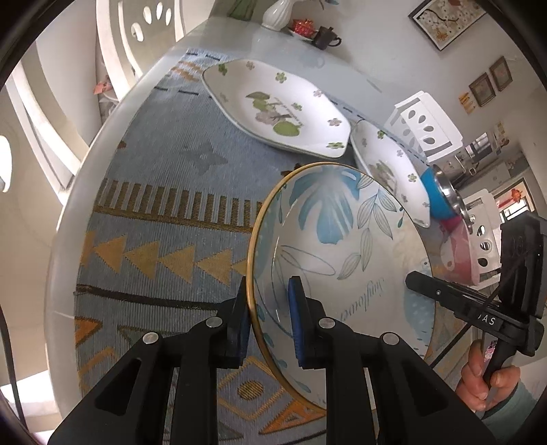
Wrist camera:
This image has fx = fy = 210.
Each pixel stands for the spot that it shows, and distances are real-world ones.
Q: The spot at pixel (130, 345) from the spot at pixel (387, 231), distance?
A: 23.9 centimetres
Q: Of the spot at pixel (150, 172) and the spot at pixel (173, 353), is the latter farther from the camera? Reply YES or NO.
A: NO
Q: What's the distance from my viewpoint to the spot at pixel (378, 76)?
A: 73.4 centimetres
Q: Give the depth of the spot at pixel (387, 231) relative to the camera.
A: 19.0 centimetres
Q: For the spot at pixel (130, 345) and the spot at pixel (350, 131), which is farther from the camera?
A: the spot at pixel (350, 131)
